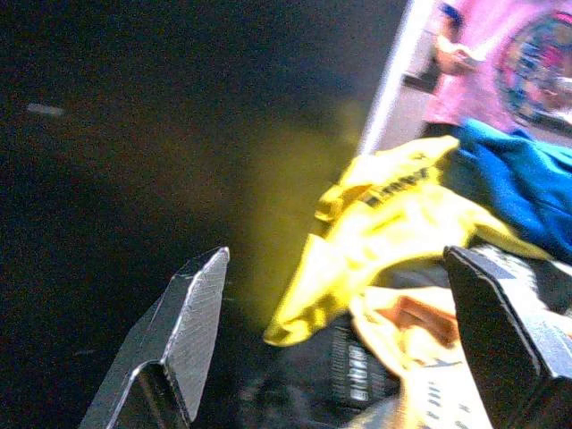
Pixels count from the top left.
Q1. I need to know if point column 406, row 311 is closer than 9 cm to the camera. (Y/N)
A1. N

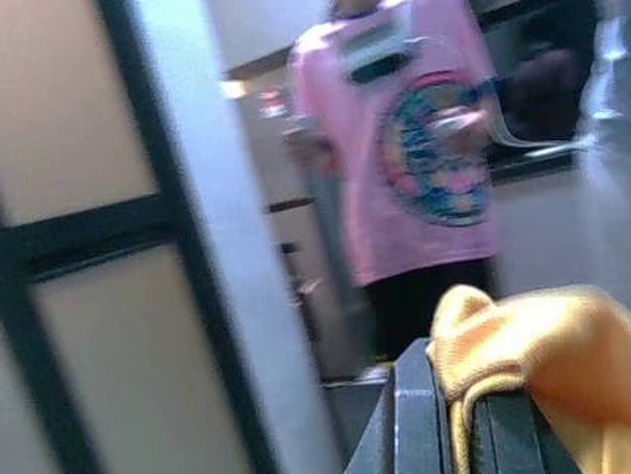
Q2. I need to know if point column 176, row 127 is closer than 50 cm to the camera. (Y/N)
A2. N

